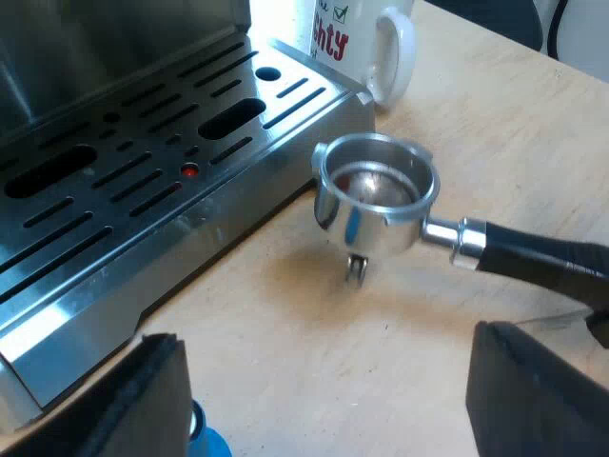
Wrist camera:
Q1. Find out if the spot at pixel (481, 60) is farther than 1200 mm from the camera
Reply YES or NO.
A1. NO

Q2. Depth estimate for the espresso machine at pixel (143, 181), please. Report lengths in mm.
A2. 337 mm

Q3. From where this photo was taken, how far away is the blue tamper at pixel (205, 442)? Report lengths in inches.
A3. 9.3 in

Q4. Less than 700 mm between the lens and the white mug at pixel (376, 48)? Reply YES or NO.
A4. YES

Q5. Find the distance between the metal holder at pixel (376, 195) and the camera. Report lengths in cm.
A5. 33.5 cm

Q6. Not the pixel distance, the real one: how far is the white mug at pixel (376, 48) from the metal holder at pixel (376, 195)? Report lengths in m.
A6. 0.189 m

